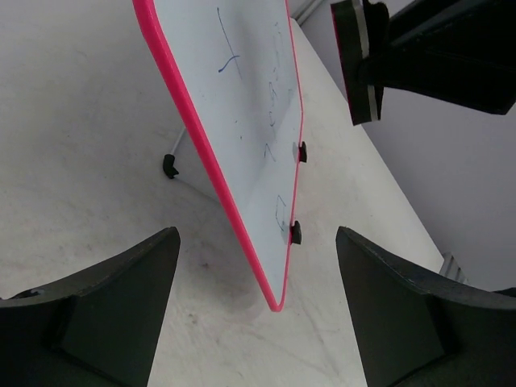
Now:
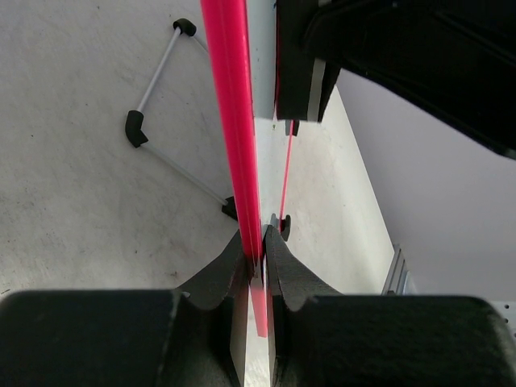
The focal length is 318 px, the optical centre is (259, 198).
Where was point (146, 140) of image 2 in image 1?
[177, 173]
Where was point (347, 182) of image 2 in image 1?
[373, 195]
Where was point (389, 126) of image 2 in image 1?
[411, 139]
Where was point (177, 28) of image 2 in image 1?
hidden
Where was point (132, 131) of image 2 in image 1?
[167, 168]
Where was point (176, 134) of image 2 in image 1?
[201, 167]
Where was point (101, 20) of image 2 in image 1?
[142, 101]
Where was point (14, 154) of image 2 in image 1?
[96, 188]
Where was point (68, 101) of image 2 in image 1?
[125, 154]
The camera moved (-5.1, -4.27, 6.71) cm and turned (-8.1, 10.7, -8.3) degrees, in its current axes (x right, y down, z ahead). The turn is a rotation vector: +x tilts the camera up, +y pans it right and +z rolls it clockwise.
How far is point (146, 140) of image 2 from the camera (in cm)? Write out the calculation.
Same point in image 1: (177, 173)
Lens distortion: small
Without the rotation = (177, 173) rotated by (8.1, -10.7, 8.3) degrees = (115, 106)
Parallax in y = 106 - 140 = -34 px
Pixels from centre = 106 - 198 = -92 px
Depth = (focal length × move down - pixels from centre × move ahead) / parallax = (318 × (-4.27) - (-92) × 6.71) / (-34) = (-1357.86 - (-617.32)) / (-34) = -740.54 / (-34) = 21.8 cm
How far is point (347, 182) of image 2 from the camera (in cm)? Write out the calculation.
Same point in image 1: (373, 195)
Lens distortion: small
Without the rotation = (373, 195) rotated by (8.1, -10.7, 8.3) degrees = (313, 163)
Parallax in x = 313 - 347 = -34 px
Pixels from centre = 313 - 259 = 54 px
Depth = (focal length × move right - pixels from centre × move ahead) / parallax = (318 × (-5.1) - 54 × 6.71) / (-34) = (-1621.8 - 362.34) / (-34) = -1984.14 / (-34) = 58.4 cm
